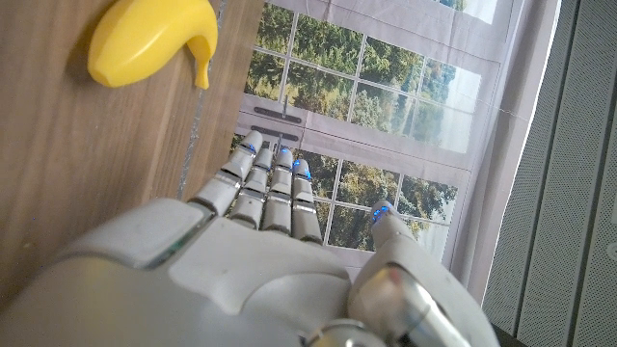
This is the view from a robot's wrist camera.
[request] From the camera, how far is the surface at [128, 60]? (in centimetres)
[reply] 12 centimetres.
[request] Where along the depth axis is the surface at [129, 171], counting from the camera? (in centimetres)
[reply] 18 centimetres.
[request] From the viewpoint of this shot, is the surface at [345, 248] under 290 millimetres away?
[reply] No.
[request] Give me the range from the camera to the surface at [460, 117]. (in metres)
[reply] 0.67 metres.
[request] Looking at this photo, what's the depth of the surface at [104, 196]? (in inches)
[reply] 6 inches.
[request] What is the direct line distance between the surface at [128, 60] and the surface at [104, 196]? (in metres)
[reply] 0.10 metres.
